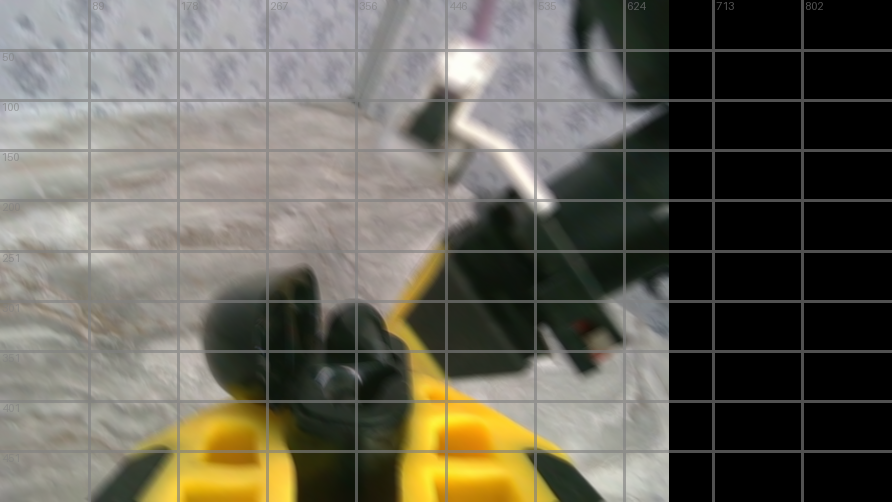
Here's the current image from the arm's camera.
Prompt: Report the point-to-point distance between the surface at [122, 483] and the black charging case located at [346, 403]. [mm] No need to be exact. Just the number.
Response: 37

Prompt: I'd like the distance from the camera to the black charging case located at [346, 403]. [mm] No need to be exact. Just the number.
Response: 74

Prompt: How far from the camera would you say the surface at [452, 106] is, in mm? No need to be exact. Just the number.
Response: 156

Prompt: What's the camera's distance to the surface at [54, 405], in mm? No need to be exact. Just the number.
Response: 238

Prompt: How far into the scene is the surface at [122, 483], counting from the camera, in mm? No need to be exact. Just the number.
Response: 58

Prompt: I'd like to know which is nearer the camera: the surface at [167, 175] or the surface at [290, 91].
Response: surface at [167, 175]

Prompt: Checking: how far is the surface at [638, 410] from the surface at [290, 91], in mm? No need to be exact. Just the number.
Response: 646

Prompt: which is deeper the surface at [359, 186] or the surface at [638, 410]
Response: surface at [359, 186]

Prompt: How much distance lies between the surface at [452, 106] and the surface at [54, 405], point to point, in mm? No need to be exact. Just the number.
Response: 267

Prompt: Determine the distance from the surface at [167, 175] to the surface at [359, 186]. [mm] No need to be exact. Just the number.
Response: 240

